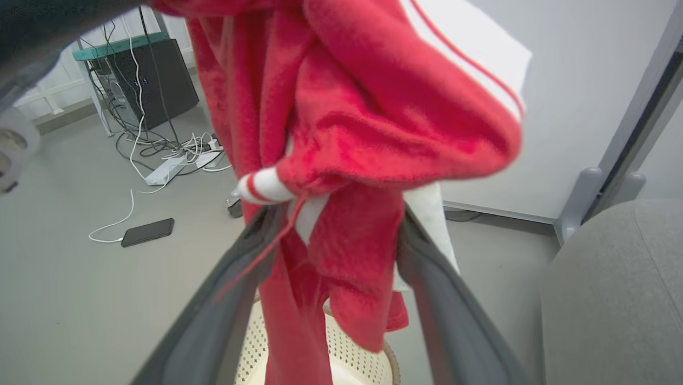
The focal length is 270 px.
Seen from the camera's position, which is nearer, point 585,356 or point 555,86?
point 585,356

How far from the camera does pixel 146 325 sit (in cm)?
60.9

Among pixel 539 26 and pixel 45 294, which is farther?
pixel 45 294

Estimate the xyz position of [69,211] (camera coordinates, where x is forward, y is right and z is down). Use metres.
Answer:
(1.009, -1.112, 0.080)

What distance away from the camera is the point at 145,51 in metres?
1.472

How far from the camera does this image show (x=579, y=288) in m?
0.350

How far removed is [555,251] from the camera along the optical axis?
0.682 meters

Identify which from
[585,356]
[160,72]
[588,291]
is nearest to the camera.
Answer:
[585,356]

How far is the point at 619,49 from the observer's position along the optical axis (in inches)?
16.98

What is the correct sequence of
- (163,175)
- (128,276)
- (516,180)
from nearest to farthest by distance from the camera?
(516,180) → (128,276) → (163,175)

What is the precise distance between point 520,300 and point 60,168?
83.27 inches

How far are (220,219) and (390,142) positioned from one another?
94.4 cm

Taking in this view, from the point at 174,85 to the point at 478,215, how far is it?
2037mm

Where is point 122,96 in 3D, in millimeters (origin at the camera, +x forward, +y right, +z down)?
(1447, -1263, -555)

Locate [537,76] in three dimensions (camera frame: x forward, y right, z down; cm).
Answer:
(50.5, 38.4, -22.7)

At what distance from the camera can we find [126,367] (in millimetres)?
529

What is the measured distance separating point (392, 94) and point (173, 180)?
51.41 inches

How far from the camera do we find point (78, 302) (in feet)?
2.188

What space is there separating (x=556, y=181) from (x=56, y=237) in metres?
1.570

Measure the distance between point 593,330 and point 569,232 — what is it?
16.87 inches

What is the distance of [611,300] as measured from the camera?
0.286 m

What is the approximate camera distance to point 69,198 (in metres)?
1.087

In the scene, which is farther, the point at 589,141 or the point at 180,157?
the point at 180,157
